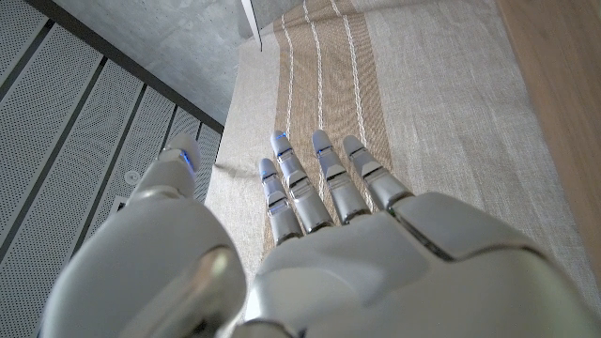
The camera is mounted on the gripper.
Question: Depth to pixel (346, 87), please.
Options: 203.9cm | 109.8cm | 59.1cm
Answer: 59.1cm

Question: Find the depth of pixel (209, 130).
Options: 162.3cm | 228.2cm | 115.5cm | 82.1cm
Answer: 162.3cm

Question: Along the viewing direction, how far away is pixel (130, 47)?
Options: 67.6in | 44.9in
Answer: 44.9in

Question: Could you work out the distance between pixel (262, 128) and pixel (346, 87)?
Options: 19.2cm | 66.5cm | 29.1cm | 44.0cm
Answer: 29.1cm

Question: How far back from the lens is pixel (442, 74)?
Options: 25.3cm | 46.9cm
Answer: 46.9cm

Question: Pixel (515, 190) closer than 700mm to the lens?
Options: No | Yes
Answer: Yes

